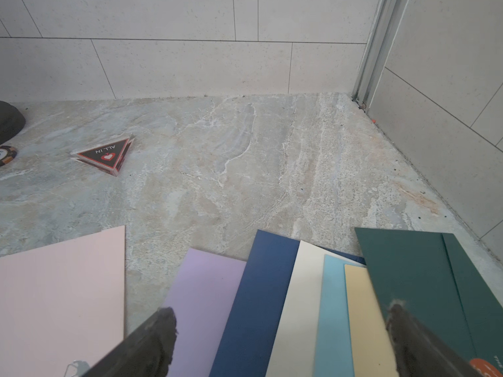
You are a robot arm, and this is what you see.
Are the gripper fingertips closer than 0.1 m to the pink envelope at [48, 293]?
[A] Yes
[B] No
=> B
